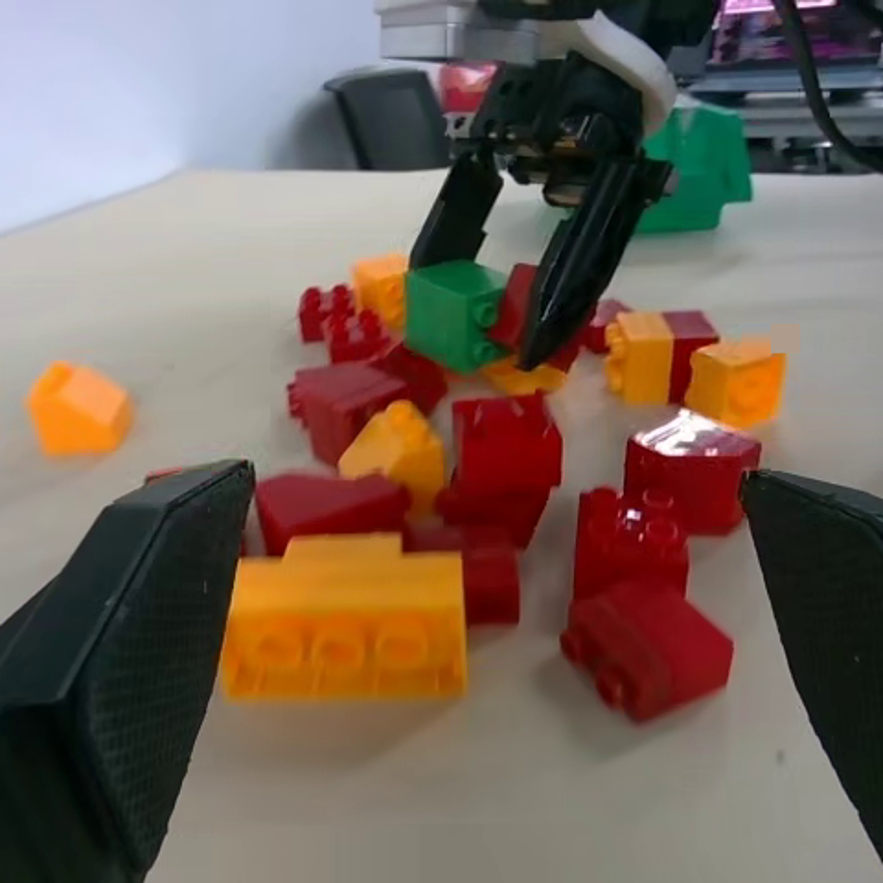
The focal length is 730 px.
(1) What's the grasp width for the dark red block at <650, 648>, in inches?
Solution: Around 1 inch across.
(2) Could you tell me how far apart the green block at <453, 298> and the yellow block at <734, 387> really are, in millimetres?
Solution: About 103 millimetres, straight-line.
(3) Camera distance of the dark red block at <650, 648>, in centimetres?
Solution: That's 16 centimetres.
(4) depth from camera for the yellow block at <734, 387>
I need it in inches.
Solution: The yellow block at <734, 387> sits about 10 inches away.
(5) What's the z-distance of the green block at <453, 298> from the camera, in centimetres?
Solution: Looks like 26 centimetres.
